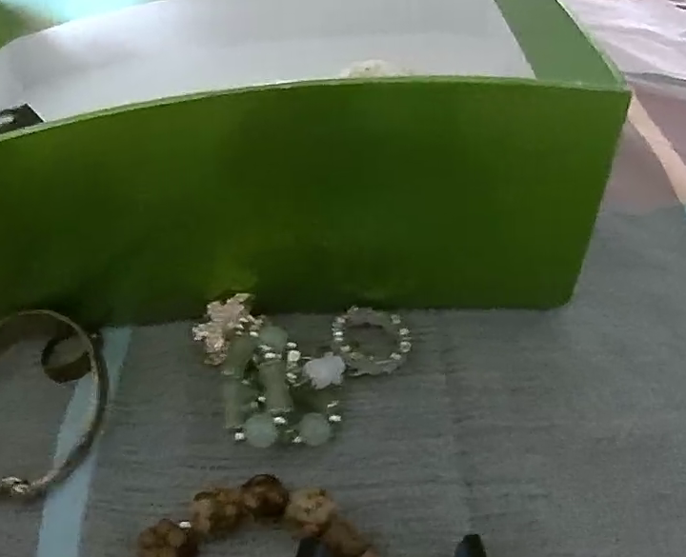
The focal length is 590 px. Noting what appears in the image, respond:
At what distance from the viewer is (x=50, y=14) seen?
11.11 inches

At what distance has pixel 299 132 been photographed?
0.407ft

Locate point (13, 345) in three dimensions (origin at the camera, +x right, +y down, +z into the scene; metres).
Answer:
(-0.110, 0.017, 0.174)

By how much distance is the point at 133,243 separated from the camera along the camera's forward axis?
14.7 centimetres

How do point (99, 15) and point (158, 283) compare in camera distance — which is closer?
point (158, 283)

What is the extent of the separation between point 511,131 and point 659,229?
0.336 feet

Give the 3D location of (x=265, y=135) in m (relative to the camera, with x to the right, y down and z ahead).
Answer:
(-0.017, -0.031, 0.124)

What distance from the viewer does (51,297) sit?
6.36 inches

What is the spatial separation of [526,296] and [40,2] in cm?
30.2

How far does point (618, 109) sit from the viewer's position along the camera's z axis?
0.378 ft

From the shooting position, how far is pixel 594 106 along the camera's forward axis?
115mm

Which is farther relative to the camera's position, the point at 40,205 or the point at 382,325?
the point at 382,325

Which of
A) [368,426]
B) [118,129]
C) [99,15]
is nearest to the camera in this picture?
[118,129]

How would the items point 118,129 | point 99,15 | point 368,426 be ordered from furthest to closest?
point 99,15
point 368,426
point 118,129

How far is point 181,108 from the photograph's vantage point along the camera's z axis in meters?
0.12

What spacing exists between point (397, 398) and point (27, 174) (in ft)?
0.36

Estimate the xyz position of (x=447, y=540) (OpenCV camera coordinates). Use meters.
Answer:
(0.023, 0.058, 0.121)

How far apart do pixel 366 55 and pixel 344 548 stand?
9.43 inches

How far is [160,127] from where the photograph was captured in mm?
122

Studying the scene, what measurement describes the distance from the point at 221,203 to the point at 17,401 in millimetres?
90

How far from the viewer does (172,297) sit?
0.16 metres

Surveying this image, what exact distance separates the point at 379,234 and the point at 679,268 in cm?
10.7
